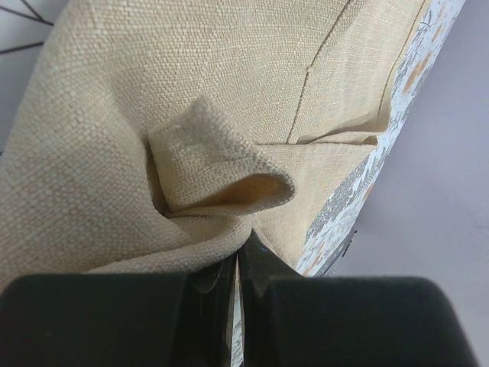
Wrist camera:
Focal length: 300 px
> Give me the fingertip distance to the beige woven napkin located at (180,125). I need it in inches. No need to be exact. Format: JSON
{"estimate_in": 3}
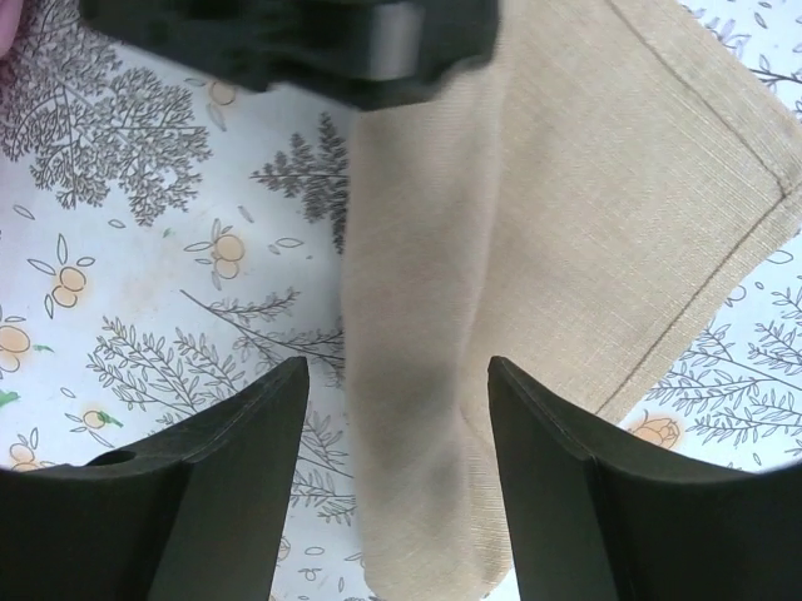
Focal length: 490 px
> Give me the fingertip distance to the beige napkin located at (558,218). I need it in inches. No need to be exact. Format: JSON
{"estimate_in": 3}
